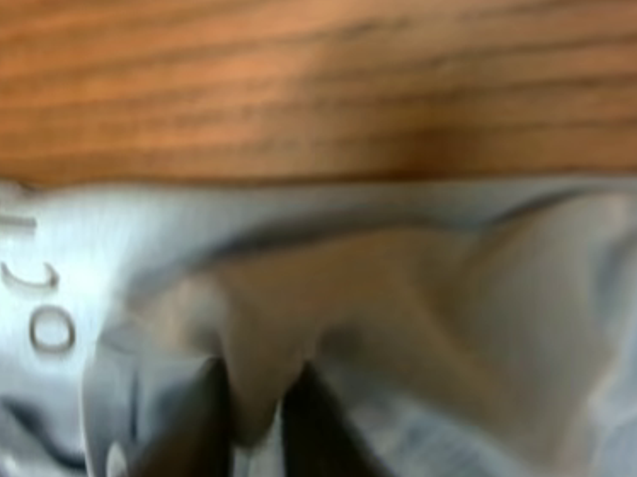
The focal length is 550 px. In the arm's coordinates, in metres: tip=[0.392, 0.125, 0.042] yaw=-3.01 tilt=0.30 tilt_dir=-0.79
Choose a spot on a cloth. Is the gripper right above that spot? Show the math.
Cloth: at (545, 326)
Where the gripper would land: (290, 289)
Offset right in the image ≈ 0.061 m
Offset up in the image ≈ -0.004 m
Image right, in the arm's axes = (cos(yaw), sin(yaw)) = (cos(-3.01), sin(-3.01)) = (-0.991, -0.131)
Image up, in the arm's axes = (-sin(yaw), cos(yaw)) = (0.131, -0.991)
Move = offset right × image right + offset up × image up = 0.061 × (-0.991, -0.131) + (-0.004) × (0.131, -0.991) = (-0.061, -0.004) m
New position = tip + move = (0.392, 0.125) + (-0.061, -0.004) = (0.331, 0.121) m
Distance to move = √((-0.061)² + (-0.004)²) = 0.061 m
Lined up (within 0.02 m)? 0.061 ≥ 0.02, so no
